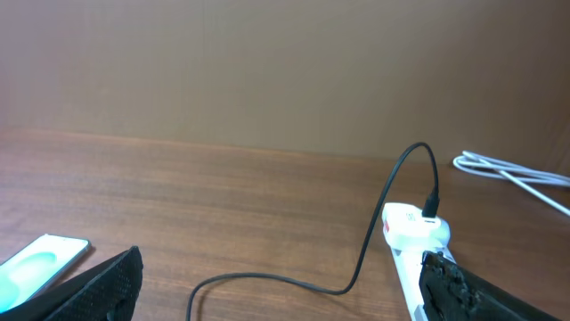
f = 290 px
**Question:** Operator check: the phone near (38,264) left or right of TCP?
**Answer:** Left for the phone near (38,264).

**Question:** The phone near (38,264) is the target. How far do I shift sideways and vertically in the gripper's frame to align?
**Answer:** It's 26.7 cm to the left and 16.3 cm down.

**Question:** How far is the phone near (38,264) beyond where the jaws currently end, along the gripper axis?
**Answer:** About 16.3 cm.

